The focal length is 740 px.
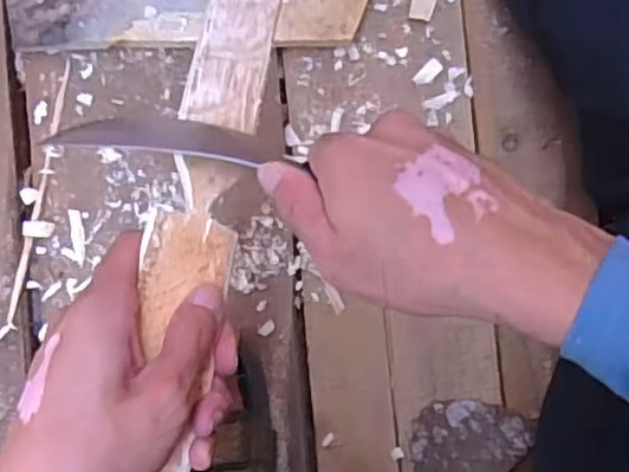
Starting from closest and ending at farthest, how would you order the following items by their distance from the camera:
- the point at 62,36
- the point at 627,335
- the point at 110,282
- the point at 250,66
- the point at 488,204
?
1. the point at 627,335
2. the point at 488,204
3. the point at 110,282
4. the point at 250,66
5. the point at 62,36

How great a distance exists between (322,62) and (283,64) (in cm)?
3.1

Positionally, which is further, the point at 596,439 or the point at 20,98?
the point at 20,98

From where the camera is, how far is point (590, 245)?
0.28 metres

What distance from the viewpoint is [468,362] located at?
57.0 cm

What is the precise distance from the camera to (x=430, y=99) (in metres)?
0.58

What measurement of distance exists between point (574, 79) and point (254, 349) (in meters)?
0.30

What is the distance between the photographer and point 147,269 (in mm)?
352

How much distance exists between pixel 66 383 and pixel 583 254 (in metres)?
0.21

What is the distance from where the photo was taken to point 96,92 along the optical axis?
0.58 metres

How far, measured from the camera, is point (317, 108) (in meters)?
0.58

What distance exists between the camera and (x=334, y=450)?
22.14 inches

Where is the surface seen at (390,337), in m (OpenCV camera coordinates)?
(0.060, 0.079, 0.570)

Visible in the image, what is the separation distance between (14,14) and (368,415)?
40.0 centimetres

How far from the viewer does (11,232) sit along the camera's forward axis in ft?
1.86

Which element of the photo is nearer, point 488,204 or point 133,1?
point 488,204

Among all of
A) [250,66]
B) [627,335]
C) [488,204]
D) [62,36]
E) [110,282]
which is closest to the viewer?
[627,335]

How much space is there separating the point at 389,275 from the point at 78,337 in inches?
5.18

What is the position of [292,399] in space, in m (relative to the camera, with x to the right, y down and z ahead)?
(-0.016, 0.125, 0.565)

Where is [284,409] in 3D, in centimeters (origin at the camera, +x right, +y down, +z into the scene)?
(-2.3, 13.3, 56.4)

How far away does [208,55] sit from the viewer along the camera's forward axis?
38.0cm

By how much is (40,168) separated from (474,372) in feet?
1.20
